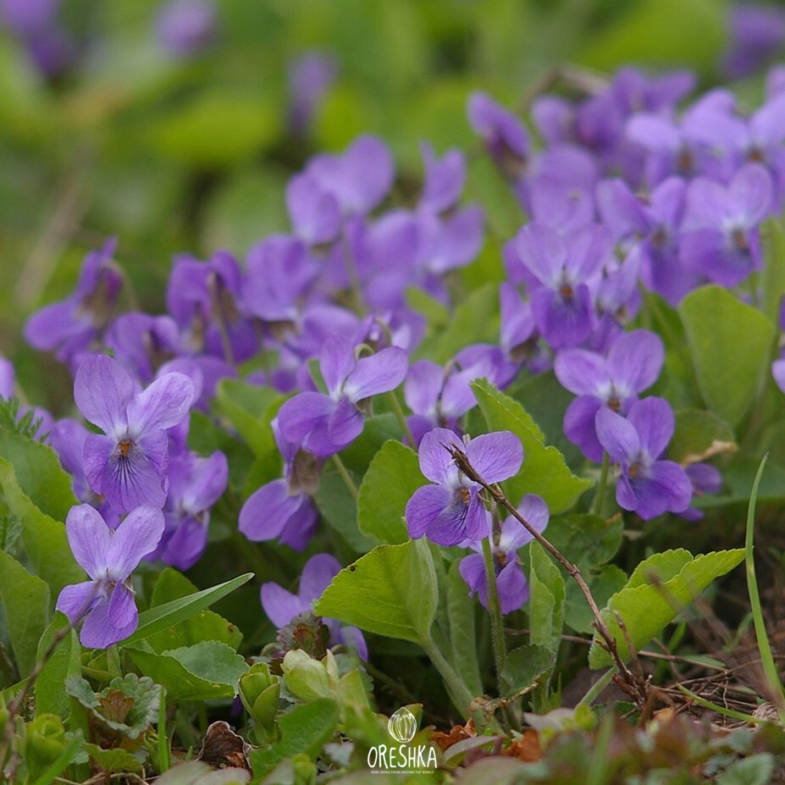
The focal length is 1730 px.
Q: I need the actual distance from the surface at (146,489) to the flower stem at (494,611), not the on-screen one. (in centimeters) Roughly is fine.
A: About 6cm
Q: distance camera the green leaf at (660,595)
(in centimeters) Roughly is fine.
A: About 26cm
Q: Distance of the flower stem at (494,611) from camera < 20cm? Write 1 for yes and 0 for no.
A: 0
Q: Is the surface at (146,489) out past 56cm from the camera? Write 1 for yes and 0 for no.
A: 0
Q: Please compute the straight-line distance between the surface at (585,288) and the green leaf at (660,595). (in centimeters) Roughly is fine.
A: About 6cm
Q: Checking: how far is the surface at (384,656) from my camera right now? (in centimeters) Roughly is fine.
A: About 30cm
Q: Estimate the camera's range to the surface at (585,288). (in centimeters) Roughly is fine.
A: About 29cm
